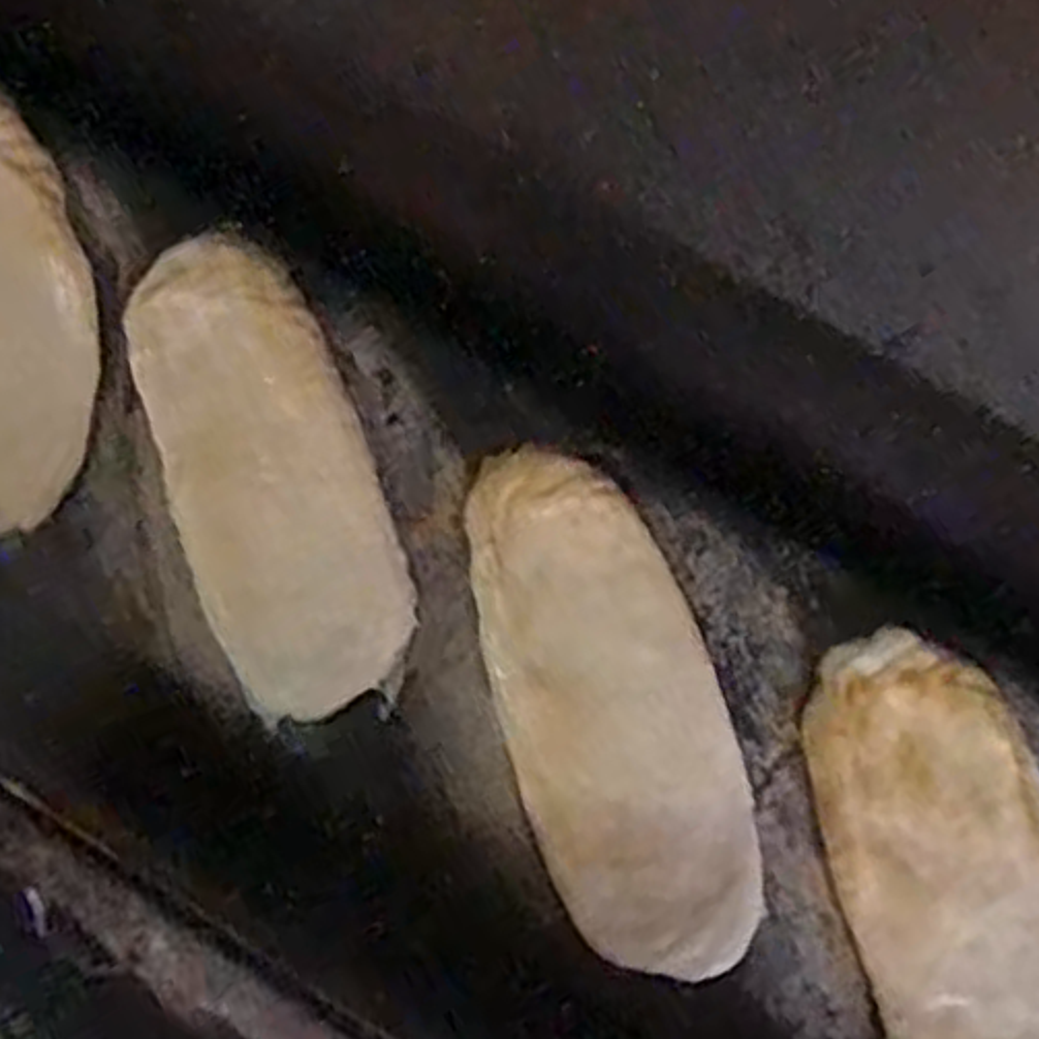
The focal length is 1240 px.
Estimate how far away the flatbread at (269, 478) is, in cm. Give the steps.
Edges: (186, 238), (346, 707)
True span ≈ 19.8 cm
Span in pixels = sqrt((346 - 186)^2 + (707 - 238)^2) = 496 px
Depth = focal length * true span / span in pixels = 1240 * 19.8 / 496 = 49.5 cm
